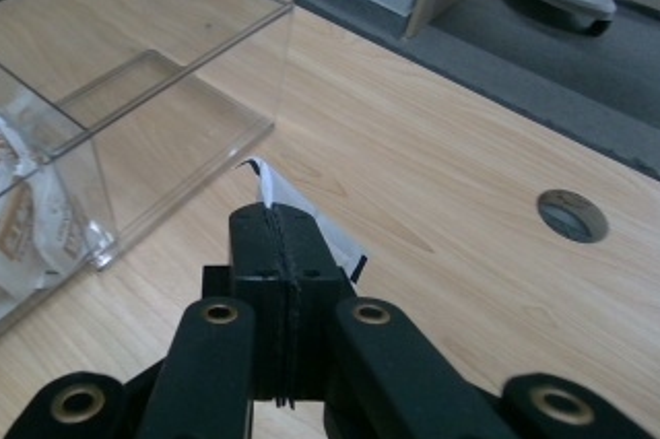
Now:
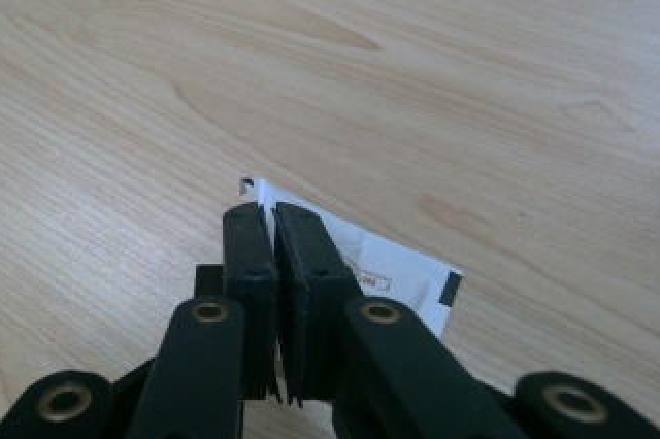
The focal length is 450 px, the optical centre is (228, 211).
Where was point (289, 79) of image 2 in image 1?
[384, 258]
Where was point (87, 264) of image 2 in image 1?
hidden
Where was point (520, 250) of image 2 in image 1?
[489, 375]
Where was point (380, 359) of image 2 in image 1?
on the gripper
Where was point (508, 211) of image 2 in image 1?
[486, 354]
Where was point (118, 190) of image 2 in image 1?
hidden
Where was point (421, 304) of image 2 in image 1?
hidden
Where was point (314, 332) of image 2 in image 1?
on the gripper
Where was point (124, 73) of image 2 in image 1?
hidden
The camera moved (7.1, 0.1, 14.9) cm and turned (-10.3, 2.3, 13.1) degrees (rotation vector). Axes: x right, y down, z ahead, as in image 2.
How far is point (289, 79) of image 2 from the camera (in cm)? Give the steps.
Same point in image 1: (384, 258)
Lens distortion: small
With the camera's turn undone = (384, 258) rotated by (10.3, -2.3, -13.1) degrees = (362, 143)
Disparity in x = 362 − 289 = 73 px
Pixels from centre = 362 − 228 = 134 px
Depth = (focal length × move right − pixels from centre × move ahead) ÷ disparity = (450 × 7.1 − 134 × 14.9) ÷ 73 = (3195 − 1996.6) ÷ 73 = 1198.4 ÷ 73 = 16.4 cm
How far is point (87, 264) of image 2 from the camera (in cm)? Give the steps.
Same point in image 1: hidden, so can't triangulate
Estimated depth ≈ 13.2 cm
